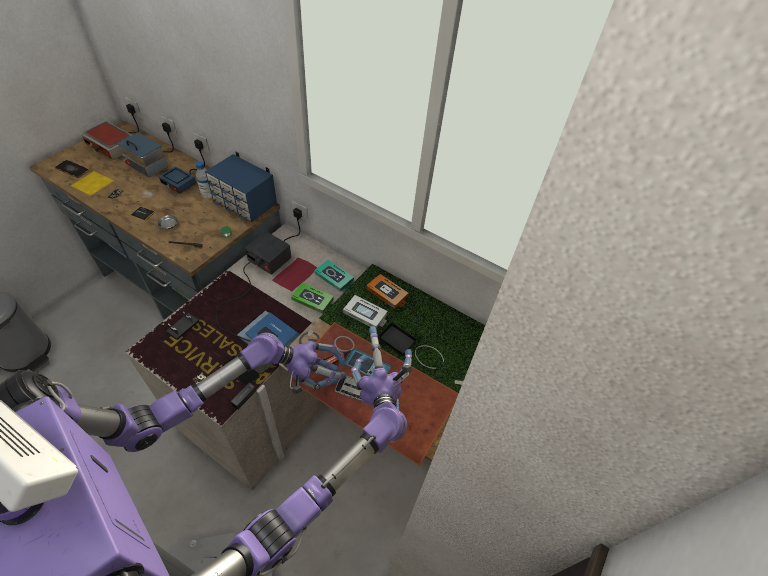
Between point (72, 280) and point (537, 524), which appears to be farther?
point (72, 280)

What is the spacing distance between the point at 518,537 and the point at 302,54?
145.4 centimetres

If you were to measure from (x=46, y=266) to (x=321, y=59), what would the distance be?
6.646 feet

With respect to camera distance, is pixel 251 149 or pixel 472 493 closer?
pixel 472 493

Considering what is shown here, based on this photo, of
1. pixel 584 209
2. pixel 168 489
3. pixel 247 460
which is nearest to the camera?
pixel 584 209

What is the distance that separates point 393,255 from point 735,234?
1.644m

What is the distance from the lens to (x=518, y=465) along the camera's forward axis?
2.031ft

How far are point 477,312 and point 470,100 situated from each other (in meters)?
0.831

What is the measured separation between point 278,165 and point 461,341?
3.420 ft

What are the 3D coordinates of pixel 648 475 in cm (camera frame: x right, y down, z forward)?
(26.8, 19.0, 47.9)

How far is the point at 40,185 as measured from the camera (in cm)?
232.3

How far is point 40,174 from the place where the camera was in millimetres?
2189

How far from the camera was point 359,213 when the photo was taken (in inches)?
73.79

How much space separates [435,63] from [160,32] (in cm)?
126.9

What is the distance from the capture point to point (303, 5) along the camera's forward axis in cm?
140.4

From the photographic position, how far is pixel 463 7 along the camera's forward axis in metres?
1.145

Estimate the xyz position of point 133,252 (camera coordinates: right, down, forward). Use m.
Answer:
(-1.145, -0.162, 2.163)

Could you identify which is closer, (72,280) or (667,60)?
(667,60)

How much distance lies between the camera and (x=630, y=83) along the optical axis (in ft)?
0.882

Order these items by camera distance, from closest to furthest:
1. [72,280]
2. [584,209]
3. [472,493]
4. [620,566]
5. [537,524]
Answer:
[584,209]
[620,566]
[537,524]
[472,493]
[72,280]

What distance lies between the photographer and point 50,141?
7.433ft

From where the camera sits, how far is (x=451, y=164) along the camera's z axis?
4.789 ft

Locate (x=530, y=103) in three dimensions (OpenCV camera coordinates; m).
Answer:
(0.371, -0.467, 1.199)
